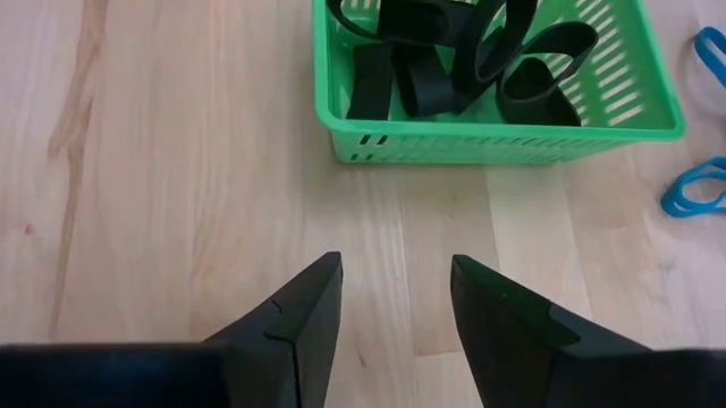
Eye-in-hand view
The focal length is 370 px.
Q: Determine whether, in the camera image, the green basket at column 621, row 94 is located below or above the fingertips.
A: above
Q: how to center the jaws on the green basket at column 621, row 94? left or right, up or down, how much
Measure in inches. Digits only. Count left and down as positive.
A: [-4.3, -1.8]
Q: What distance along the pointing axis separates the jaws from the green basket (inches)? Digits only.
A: 3.3
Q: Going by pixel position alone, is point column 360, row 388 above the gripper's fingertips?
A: no
